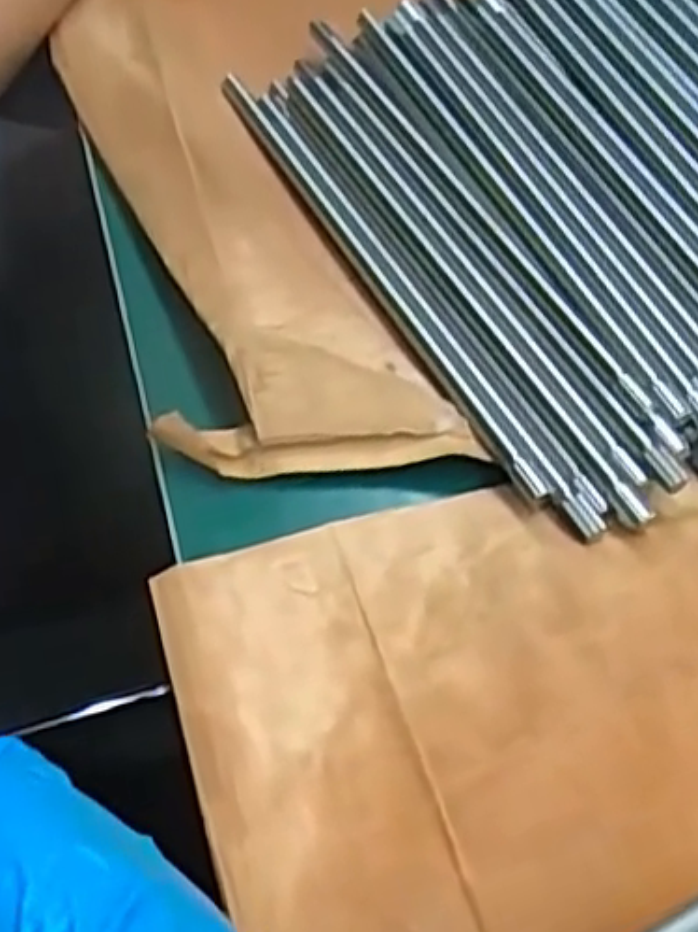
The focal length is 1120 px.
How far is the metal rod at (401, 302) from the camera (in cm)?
40.0
